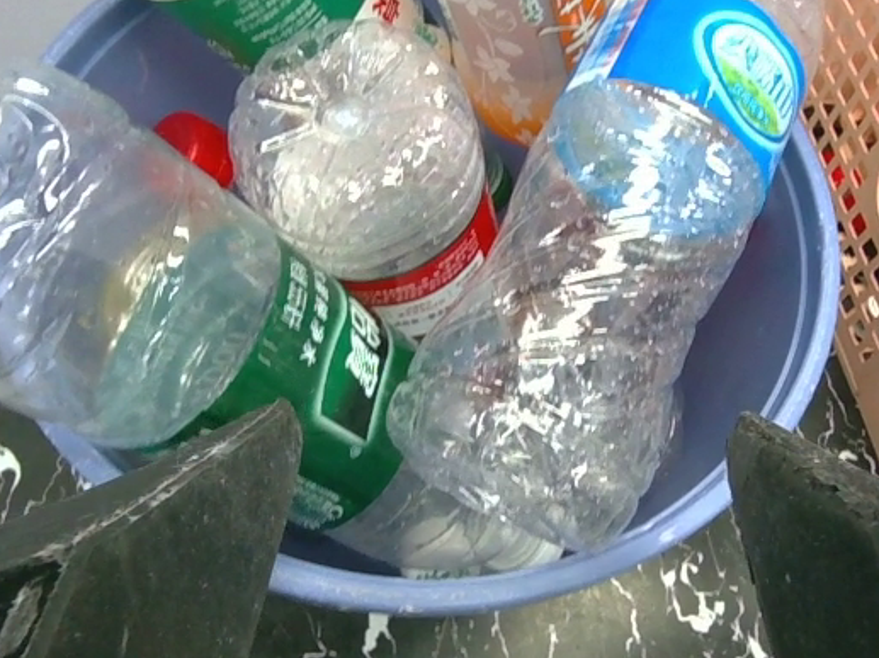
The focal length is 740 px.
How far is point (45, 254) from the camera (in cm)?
12.9
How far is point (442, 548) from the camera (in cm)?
19.9
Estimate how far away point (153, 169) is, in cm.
14.4
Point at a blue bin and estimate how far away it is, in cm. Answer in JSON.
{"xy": [124, 48], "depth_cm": 21.4}
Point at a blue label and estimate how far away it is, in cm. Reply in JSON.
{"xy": [684, 39], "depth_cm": 18.4}
